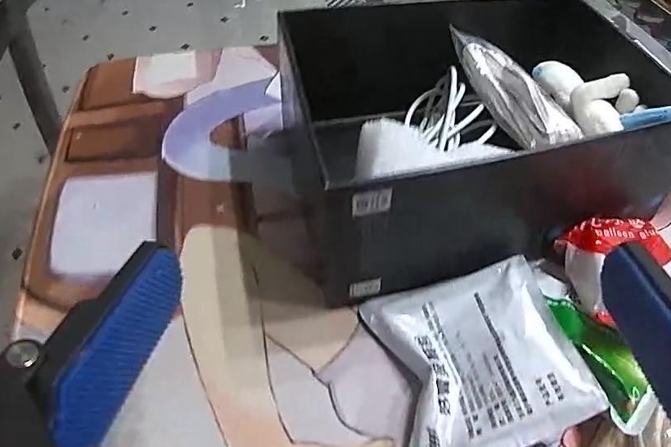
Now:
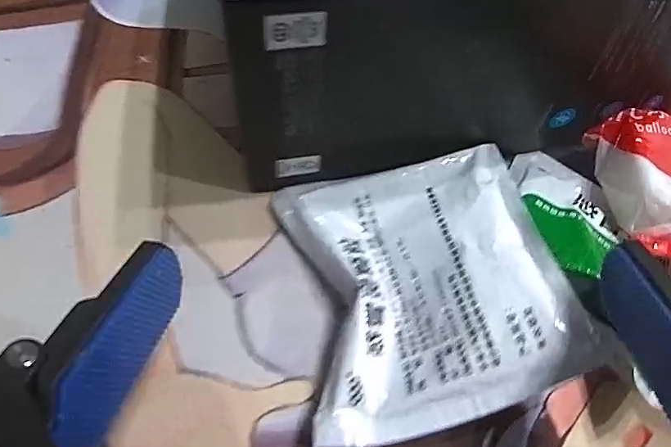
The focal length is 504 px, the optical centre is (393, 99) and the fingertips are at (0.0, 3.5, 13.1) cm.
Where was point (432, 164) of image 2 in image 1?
[475, 276]
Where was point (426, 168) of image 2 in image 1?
[471, 279]
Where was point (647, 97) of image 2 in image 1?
[620, 208]
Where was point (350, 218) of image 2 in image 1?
[420, 320]
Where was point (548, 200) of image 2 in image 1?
[549, 296]
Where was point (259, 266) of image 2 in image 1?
[344, 361]
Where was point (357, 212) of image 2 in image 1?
[424, 316]
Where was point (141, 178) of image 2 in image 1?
[239, 303]
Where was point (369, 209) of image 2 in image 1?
[433, 313]
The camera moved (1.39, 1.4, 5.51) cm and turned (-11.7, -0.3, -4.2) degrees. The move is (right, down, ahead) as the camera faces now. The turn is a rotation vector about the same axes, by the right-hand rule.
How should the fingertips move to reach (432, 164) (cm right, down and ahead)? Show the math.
In image 1: (475, 276)
Lens distortion: too large to triangulate
Depth ≈ 15.0 cm
Right of the camera = (x - centre x) * depth / focal length = (432 - 393) * 15.0 / 504 = 1.2 cm
Down from the camera = (y - centre y) * depth / focal length = (164 - 99) * 15.0 / 504 = 1.9 cm
From the fingertips = (right, down, depth) - fingertips = (1.2, 1.9, 15.0) - (0.0, 3.5, 13.1) = (1.2, -1.6, 1.9) cm
Between the fingers? no
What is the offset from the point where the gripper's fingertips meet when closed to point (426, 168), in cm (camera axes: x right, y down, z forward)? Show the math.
In image 1: (471, 279)
Lens distortion: too large to triangulate
Depth ≈ 14.9 cm
Right of the camera = (x - centre x) * depth / focal length = (426 - 393) * 14.9 / 504 = 1.0 cm
Down from the camera = (y - centre y) * depth / focal length = (168 - 99) * 14.9 / 504 = 2.0 cm
From the fingertips = (right, down, depth) - fingertips = (1.0, 2.0, 14.9) - (0.0, 3.5, 13.1) = (1.0, -1.5, 1.8) cm
Between the fingers? no
